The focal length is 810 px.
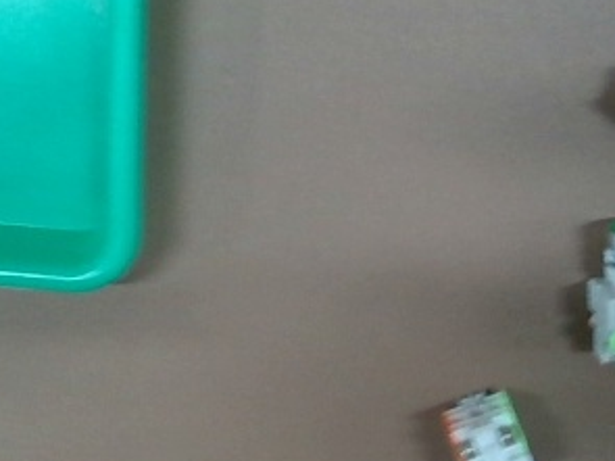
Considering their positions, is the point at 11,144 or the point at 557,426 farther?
the point at 557,426

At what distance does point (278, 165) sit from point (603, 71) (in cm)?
14.5

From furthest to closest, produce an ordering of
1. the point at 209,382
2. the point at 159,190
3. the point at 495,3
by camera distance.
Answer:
the point at 209,382 > the point at 159,190 > the point at 495,3

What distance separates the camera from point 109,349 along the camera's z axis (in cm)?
38.3

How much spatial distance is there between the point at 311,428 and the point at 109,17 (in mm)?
209

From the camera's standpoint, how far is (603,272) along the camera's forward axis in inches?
14.41

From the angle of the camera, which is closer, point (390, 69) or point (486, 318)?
point (390, 69)

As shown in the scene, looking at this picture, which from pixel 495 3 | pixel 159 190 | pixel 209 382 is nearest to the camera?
pixel 495 3

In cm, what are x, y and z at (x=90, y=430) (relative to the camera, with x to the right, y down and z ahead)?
(-10.6, 9.8, 39.5)

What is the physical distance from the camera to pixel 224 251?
36.8cm

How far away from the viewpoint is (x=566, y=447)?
39.1 centimetres

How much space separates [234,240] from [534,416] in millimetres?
168

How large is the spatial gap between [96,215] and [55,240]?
0.021 meters

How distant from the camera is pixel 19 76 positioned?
13.72 inches

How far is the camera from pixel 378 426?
1.280ft

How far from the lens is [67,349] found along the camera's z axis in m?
0.384

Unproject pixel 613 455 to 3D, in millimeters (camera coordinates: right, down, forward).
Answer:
(153, 112, 391)

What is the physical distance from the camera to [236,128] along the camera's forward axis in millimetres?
353

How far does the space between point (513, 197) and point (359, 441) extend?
0.140 meters

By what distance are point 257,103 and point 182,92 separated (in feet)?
0.105

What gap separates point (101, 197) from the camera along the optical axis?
0.360 meters

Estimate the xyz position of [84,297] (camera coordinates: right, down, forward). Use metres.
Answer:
(-0.103, 0.031, 0.377)

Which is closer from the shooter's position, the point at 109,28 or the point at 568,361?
the point at 109,28
